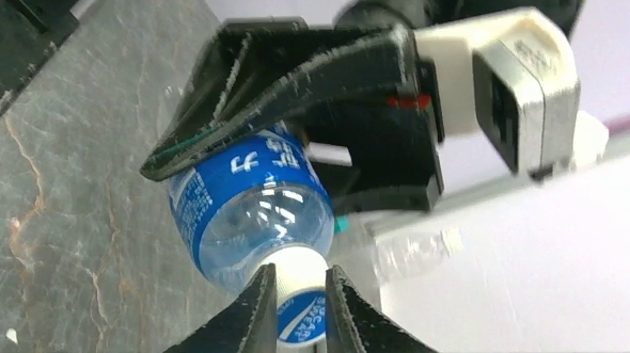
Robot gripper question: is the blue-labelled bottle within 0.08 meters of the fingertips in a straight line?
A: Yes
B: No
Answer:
A
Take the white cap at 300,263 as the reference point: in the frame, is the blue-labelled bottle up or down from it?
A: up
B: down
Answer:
A
